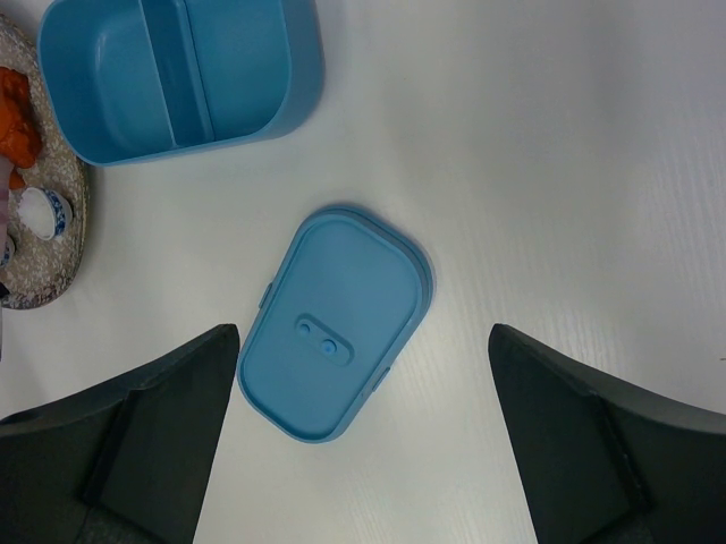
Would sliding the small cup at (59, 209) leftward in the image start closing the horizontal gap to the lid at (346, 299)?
no
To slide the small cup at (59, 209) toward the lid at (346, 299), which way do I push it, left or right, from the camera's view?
right
